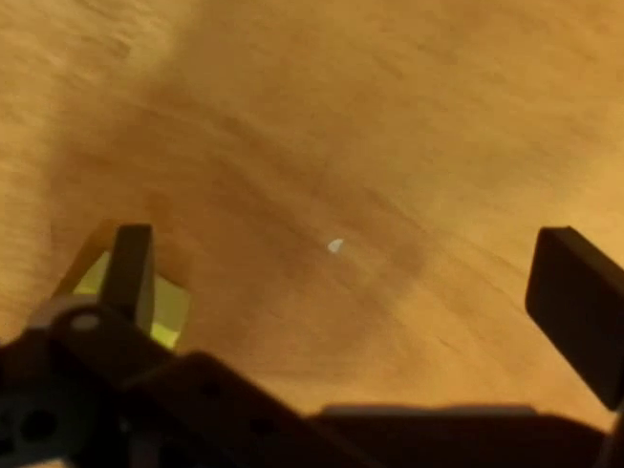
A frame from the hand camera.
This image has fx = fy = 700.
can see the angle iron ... false
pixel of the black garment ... not in the image
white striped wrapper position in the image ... no white striped wrapper in this image
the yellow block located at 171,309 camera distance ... 0.198 m
